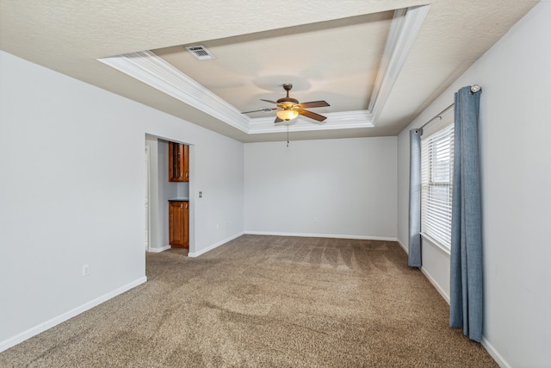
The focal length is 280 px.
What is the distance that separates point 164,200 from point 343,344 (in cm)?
450

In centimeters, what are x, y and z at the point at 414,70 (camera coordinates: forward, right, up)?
(260, 128, 105)

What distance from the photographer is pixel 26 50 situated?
227cm

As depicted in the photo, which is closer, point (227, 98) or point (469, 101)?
point (469, 101)

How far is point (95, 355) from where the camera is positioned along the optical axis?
2.21 m

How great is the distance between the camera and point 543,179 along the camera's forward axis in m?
1.62

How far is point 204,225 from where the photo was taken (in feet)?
17.7

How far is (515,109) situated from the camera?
1879 millimetres

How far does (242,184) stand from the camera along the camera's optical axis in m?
7.26

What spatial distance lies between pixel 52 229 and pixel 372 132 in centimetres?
543

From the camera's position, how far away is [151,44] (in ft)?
7.22

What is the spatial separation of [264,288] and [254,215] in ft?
12.3

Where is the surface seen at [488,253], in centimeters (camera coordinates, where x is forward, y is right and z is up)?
(221, 167, -55)

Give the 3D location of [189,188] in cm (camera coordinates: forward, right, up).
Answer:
(508, -154, -8)

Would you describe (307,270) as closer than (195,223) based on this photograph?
Yes

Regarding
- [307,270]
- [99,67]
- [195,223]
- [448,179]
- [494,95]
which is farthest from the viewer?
[195,223]

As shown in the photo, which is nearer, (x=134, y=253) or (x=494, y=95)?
(x=494, y=95)

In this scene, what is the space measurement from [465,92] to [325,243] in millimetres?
4321

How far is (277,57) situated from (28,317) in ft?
11.1

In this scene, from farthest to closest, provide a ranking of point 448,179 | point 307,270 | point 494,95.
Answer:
point 307,270 → point 448,179 → point 494,95

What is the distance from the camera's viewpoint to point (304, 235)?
6895 millimetres

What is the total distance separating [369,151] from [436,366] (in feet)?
16.4

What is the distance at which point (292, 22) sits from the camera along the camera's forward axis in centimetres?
188
